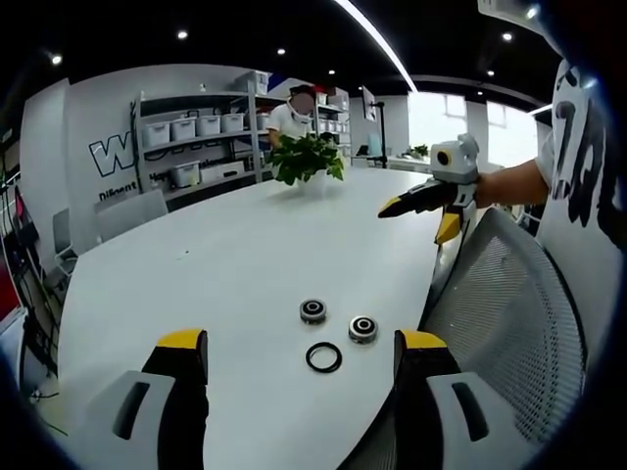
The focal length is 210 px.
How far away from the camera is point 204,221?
765 millimetres

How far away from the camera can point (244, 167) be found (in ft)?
9.074

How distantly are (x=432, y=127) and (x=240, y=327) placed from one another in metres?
5.685

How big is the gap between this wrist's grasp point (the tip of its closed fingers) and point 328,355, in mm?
166

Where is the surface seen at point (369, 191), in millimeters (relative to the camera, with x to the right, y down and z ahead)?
(317, -234, 1007)

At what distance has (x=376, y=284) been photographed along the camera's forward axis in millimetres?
373

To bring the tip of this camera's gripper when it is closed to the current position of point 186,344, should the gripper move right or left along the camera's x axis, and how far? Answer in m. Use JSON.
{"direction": "left", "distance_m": 0.064}

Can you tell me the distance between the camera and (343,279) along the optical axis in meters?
0.397

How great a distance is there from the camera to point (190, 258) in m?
0.499

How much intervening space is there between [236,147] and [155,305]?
2943 millimetres

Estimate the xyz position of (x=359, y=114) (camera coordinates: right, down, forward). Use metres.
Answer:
(1.403, -3.357, 4.814)

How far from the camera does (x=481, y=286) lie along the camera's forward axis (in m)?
0.217

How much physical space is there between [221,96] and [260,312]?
2.605m

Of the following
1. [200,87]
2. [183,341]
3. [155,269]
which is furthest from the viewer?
[200,87]

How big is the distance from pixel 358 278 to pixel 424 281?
13.9 centimetres

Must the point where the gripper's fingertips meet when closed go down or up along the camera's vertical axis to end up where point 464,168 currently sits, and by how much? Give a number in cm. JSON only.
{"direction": "up", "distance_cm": 16.0}

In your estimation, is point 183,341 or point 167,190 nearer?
point 183,341

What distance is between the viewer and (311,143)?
885 mm

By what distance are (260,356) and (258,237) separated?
0.392 m

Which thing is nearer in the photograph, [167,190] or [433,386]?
[433,386]

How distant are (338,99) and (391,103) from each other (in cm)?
179.9

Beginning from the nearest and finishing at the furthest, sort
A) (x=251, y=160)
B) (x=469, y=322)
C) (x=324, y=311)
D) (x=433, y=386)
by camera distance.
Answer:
(x=433, y=386) → (x=469, y=322) → (x=324, y=311) → (x=251, y=160)

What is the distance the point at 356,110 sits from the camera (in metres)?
4.811

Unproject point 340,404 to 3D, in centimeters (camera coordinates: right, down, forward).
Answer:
(3.8, 19.2, 17.8)

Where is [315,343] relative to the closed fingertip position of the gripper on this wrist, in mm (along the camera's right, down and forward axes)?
(8, 91, 151)

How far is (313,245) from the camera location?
0.534 m

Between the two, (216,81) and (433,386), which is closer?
(433,386)
